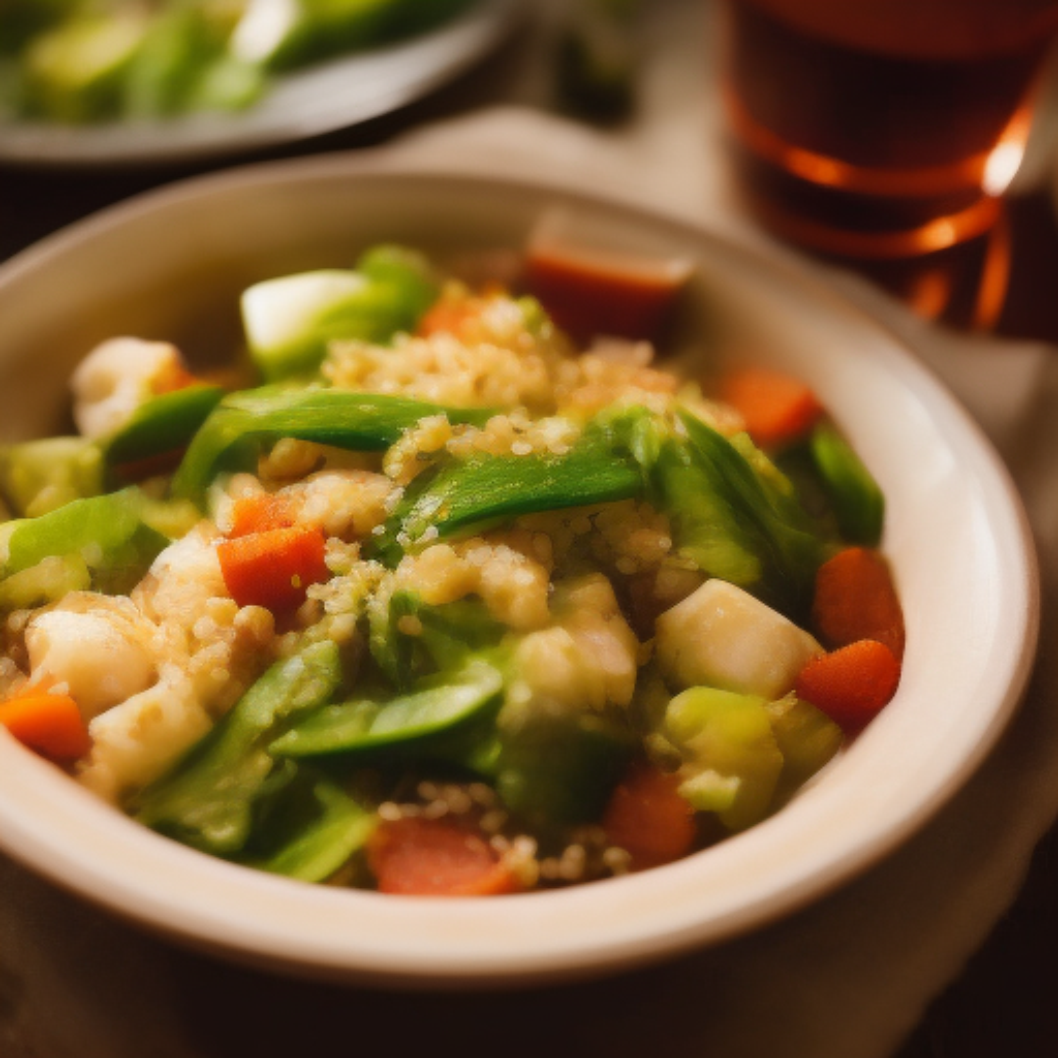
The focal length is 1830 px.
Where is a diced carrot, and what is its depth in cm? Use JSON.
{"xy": [604, 292], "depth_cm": 33.4}
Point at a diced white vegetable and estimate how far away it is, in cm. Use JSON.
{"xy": [730, 643], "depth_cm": 26.6}
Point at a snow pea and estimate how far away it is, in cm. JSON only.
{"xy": [304, 424], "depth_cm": 28.1}
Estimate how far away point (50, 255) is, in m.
0.308
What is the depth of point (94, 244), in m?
0.315
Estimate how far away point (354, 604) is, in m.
0.263
